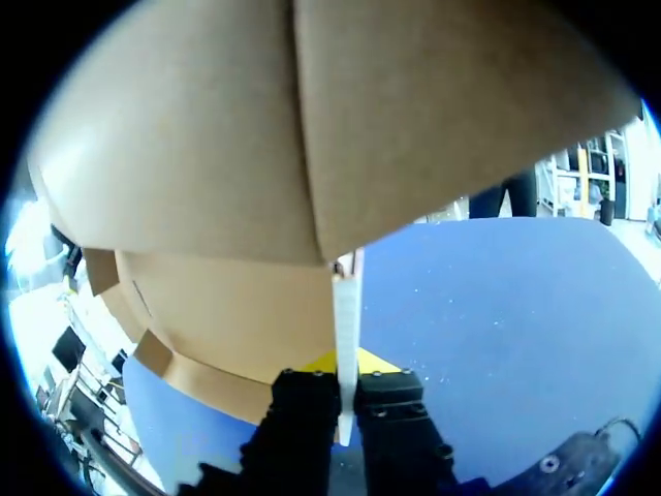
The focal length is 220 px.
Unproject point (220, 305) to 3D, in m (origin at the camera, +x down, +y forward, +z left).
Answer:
(0.024, 0.112, 0.075)

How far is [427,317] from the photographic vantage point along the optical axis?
249mm

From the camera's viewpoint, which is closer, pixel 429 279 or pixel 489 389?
pixel 489 389

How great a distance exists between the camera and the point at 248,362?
139mm

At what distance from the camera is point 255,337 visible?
0.398 feet

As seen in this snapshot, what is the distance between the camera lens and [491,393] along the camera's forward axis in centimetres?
13.3

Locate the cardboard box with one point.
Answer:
(311,154)

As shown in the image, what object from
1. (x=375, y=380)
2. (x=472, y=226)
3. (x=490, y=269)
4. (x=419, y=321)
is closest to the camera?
(x=375, y=380)

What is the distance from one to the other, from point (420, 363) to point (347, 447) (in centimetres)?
11.0

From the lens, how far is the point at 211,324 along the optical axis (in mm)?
125

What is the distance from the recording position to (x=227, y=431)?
162 millimetres

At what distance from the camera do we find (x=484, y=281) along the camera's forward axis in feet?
0.86

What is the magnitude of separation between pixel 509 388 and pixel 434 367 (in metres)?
0.08

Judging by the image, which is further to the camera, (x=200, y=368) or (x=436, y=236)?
(x=436, y=236)

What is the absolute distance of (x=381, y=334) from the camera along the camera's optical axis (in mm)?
250

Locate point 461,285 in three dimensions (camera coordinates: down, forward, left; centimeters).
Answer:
(3.0, 27.6, -16.4)

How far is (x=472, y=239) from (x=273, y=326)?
1.325 ft

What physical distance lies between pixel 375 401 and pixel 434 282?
26.9cm
